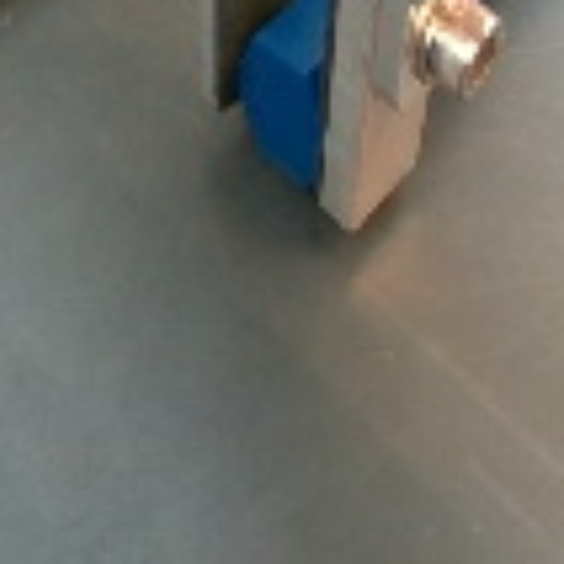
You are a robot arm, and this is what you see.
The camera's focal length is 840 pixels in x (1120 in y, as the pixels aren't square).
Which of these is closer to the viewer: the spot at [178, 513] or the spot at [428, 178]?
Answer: The spot at [178, 513] is closer.
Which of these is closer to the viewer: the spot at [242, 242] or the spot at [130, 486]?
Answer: The spot at [130, 486] is closer.
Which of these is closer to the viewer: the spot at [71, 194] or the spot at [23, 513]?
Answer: The spot at [23, 513] is closer.
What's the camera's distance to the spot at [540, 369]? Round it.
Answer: It's roughly 0.14 m from the lens.
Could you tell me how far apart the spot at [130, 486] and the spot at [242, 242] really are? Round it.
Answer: Around 0.04 m.
